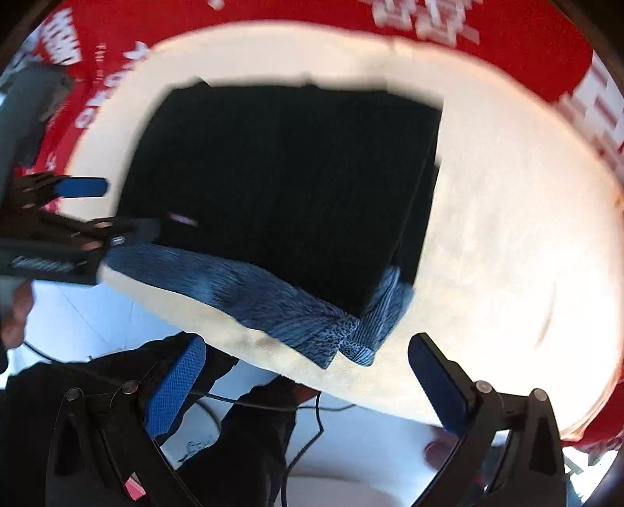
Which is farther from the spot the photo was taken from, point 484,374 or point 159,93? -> Point 159,93.
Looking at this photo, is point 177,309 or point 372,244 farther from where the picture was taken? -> Point 177,309.
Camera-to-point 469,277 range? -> ~18.6 centimetres.
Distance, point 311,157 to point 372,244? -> ~9.0 centimetres.
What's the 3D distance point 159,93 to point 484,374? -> ~57.0 centimetres.
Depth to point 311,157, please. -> ~19.7 centimetres.
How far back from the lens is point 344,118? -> ~20.1 centimetres.
